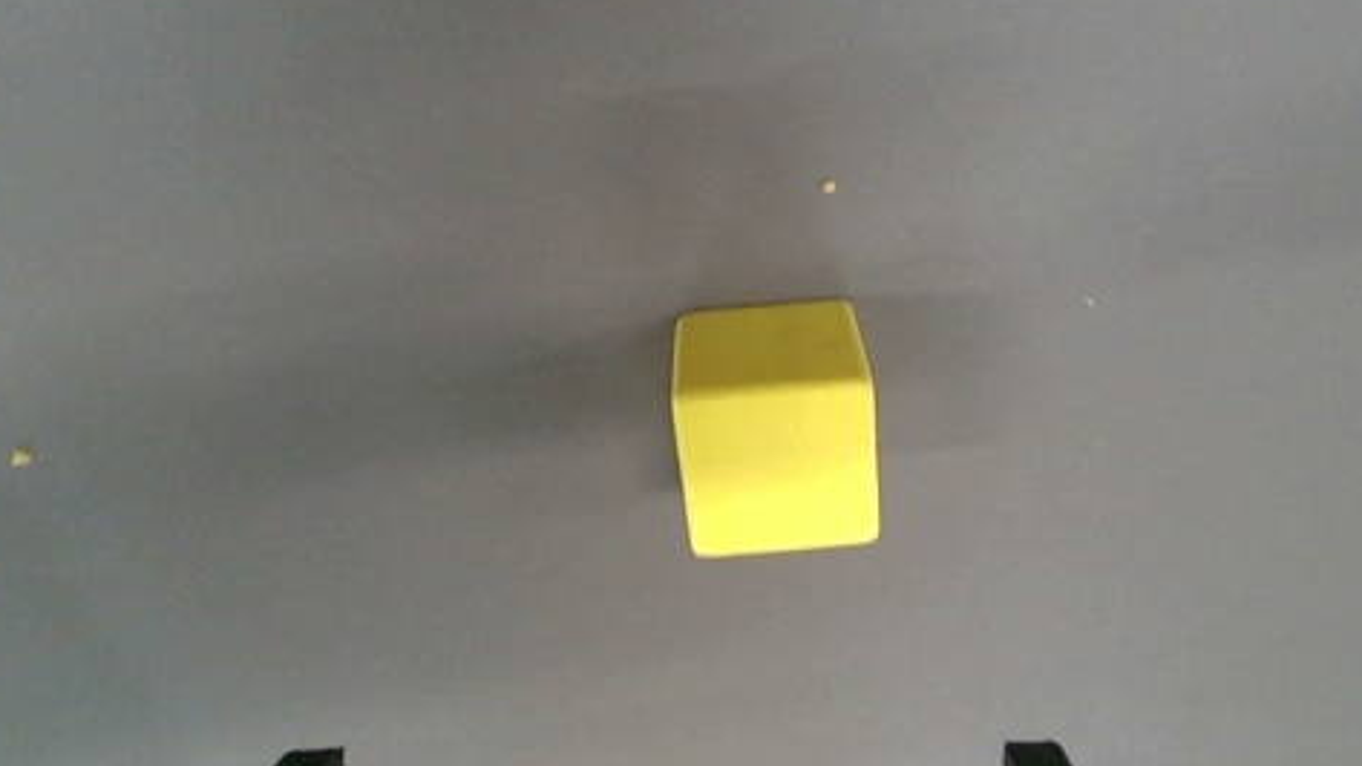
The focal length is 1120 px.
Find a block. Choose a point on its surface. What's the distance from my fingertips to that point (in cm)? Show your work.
Where the fingertips would meet: pixel (676, 764), depth ~ 16.4 cm
Block: pixel (778, 427), depth ~ 27.7 cm
Forward = object depth - fingertip depth = 27.7 - 16.4 = 11.3 cm
Right of the fingertips ~ 1.8 cm
Down from the fingertips ~ -4.3 cm
Straight-line distance = sqrt(forward**2 + right**2 + down**2) = sqrt(11.3**2 + 1.8**2 + (-4.3)**2) = 12.2 cm
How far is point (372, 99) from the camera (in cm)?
28.6
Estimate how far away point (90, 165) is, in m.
0.290
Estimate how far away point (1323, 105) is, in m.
0.295
